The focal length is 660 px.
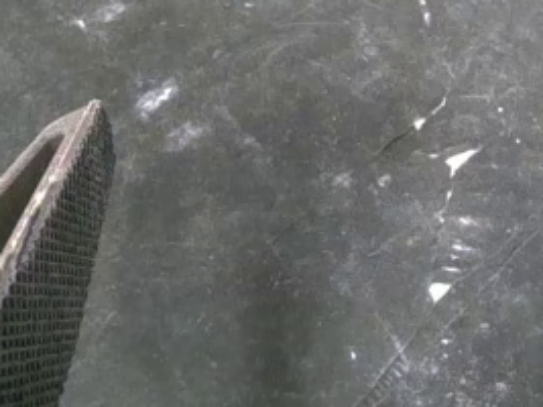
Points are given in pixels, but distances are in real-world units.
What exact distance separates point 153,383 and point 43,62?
10.8 centimetres

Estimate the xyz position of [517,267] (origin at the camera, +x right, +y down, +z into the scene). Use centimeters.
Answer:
(8.4, 2.2, 22.2)

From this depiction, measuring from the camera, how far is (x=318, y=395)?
0.20m

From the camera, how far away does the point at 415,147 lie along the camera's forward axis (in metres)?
0.23

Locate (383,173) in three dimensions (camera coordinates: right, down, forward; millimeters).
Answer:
(38, -10, 223)

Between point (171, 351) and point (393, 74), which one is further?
point (393, 74)

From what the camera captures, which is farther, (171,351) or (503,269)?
(503,269)

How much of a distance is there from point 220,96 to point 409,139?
6.7 centimetres

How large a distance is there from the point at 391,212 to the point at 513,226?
0.04 m

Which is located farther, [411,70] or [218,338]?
[411,70]

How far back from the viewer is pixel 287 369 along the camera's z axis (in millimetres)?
204

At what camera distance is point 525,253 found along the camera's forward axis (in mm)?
223

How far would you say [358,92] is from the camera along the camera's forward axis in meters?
0.23

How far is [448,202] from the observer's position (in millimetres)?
224

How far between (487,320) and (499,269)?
0.058 ft

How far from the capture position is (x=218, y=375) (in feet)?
0.66

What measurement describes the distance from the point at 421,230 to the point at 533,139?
0.06m

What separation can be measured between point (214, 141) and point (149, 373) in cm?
7.4

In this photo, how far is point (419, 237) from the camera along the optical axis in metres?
0.22

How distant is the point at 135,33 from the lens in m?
0.22

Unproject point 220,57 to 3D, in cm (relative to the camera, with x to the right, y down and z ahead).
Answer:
(-1.7, -5.0, 22.5)
